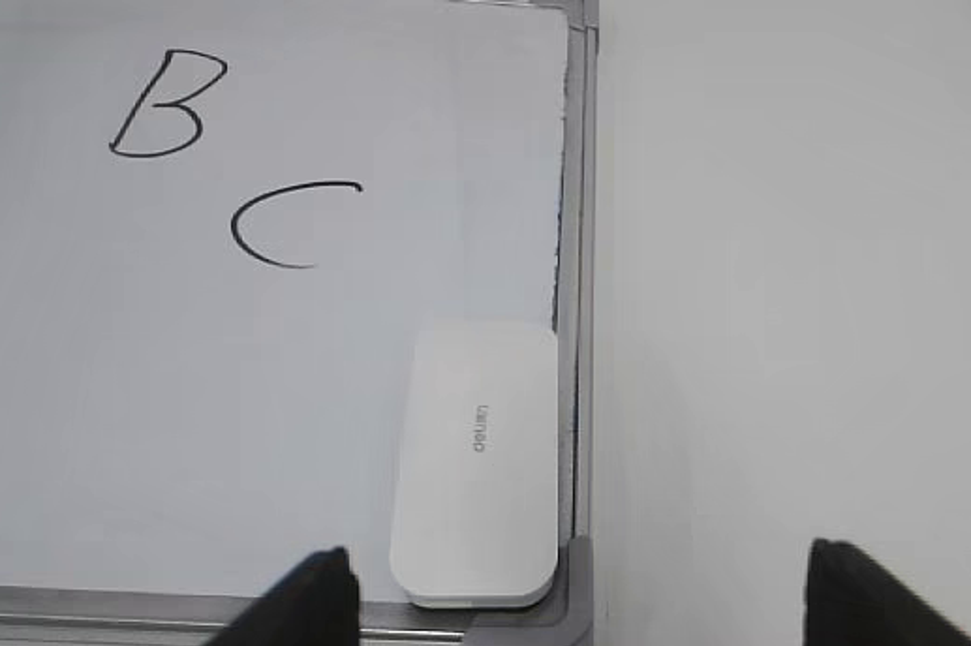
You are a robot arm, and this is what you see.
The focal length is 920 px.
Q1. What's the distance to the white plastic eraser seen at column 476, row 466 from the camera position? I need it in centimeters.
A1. 37.2 centimeters

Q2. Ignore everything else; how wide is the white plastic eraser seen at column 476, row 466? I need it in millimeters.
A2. 62 millimeters

